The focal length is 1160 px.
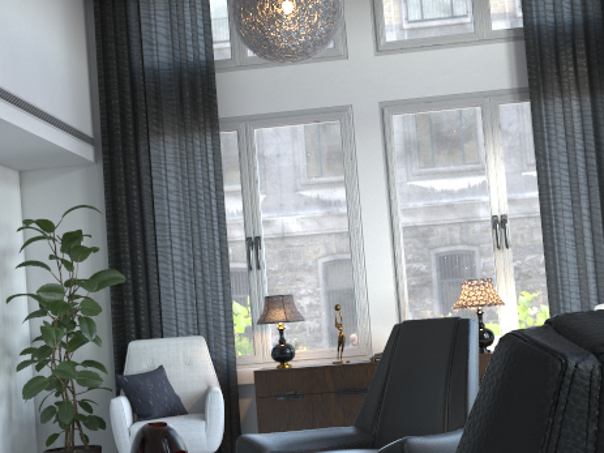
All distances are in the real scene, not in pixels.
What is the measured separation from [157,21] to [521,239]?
8.05 feet

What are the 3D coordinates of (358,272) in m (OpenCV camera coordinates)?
(0.32, 0.26, 6.67)

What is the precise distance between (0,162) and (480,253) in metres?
2.78

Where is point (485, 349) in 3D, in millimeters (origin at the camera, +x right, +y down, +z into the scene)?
(985, 658, 6200)

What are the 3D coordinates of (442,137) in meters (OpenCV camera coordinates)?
(0.81, -0.51, 6.71)

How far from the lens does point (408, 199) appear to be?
6700 mm

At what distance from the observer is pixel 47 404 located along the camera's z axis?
6.81 m

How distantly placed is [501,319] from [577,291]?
0.45 metres

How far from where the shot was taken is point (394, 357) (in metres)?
4.48

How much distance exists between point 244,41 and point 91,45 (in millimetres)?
2003

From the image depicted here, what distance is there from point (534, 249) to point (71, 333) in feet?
8.67

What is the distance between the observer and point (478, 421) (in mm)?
874

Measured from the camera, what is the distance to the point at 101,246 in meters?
6.84

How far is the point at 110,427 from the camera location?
266 inches

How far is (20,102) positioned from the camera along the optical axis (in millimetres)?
5681

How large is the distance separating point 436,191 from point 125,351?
6.64 ft

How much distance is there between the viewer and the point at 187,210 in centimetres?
667

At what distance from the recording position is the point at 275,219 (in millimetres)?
6771
